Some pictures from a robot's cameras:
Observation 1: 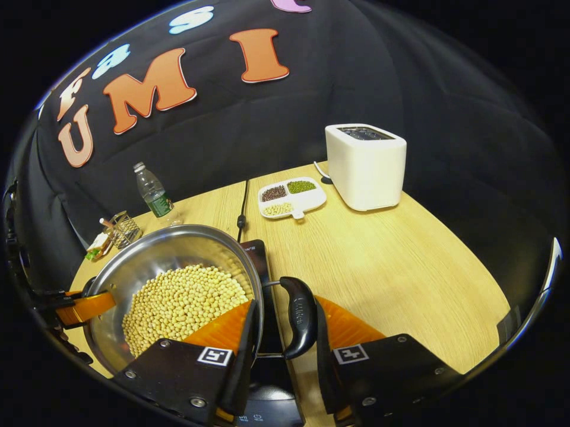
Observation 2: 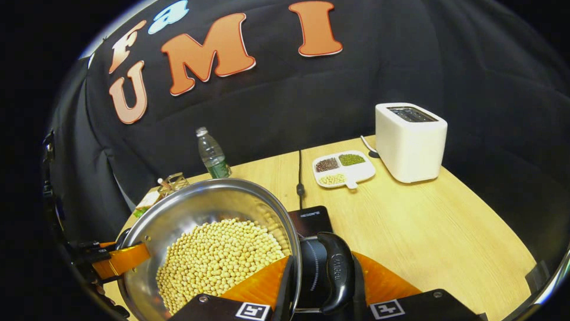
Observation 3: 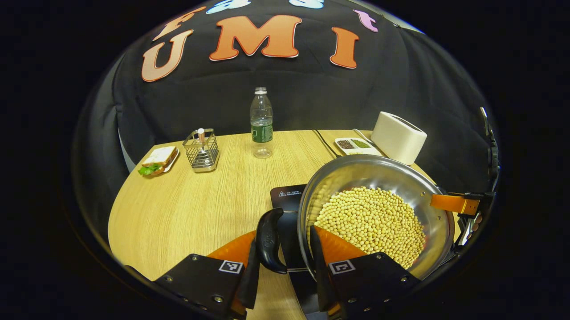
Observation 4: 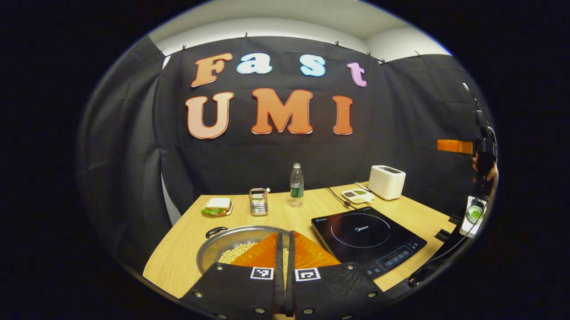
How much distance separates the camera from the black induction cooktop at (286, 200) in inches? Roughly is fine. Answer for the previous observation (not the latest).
9in.
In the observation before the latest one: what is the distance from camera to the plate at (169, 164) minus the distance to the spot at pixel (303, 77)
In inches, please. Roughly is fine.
-6in.
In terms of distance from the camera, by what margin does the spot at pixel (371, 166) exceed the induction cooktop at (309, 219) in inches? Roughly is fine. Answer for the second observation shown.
5in.
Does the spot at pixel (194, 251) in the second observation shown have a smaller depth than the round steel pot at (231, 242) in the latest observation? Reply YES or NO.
YES.
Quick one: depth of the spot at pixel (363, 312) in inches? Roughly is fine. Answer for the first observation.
8in.
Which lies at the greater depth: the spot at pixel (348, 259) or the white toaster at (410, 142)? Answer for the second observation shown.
The white toaster at (410, 142).
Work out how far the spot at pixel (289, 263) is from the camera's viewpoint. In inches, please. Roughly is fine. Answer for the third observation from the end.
4in.
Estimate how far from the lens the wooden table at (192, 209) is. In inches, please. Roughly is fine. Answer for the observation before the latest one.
10in.
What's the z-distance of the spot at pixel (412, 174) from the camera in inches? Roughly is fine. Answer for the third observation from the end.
13in.
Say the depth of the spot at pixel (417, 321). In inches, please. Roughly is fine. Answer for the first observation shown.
6in.
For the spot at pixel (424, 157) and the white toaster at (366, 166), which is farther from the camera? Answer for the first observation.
The spot at pixel (424, 157).
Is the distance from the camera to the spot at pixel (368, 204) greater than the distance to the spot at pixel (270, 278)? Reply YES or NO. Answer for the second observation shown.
YES.
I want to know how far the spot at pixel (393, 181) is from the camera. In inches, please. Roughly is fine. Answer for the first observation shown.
12in.
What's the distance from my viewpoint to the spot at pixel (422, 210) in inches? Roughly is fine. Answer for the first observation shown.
12in.
